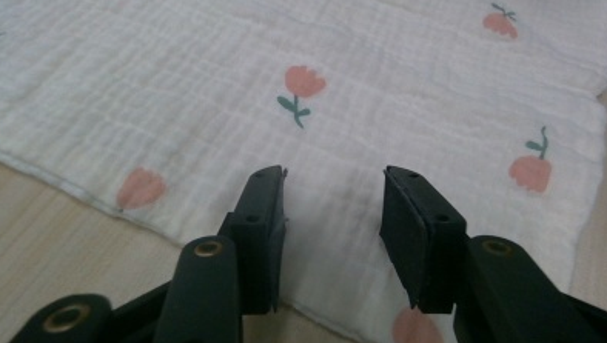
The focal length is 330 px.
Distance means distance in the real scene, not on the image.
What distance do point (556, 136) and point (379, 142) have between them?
7.9 cm

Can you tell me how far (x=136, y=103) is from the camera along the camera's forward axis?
0.128 metres

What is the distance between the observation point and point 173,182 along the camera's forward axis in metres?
0.114

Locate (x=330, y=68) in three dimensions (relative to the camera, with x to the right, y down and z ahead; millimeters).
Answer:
(12, -45, 146)

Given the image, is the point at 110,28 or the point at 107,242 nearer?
the point at 107,242

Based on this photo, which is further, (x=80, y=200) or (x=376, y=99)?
(x=376, y=99)

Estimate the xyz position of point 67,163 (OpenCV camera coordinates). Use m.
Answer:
(-0.082, -0.003, 0.114)

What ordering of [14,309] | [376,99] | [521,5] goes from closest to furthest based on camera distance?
1. [14,309]
2. [376,99]
3. [521,5]

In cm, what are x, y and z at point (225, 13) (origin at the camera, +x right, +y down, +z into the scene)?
(-3.7, -7.5, 15.6)

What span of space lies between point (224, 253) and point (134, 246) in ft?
0.172

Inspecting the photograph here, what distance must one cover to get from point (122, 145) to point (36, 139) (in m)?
0.030

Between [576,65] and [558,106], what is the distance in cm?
3.4

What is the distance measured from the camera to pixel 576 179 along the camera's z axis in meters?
0.132

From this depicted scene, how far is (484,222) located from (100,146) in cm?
14.0

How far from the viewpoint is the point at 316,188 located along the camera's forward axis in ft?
0.389

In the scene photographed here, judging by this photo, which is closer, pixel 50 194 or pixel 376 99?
pixel 50 194

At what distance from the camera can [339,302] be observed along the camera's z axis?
0.102m

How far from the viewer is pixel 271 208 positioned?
0.078m

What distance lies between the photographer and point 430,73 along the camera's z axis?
0.495 feet

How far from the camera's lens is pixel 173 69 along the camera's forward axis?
13.7 centimetres

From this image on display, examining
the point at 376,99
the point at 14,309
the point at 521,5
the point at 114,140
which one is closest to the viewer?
the point at 14,309

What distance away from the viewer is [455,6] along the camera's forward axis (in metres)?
0.175

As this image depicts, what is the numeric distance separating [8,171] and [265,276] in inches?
4.01
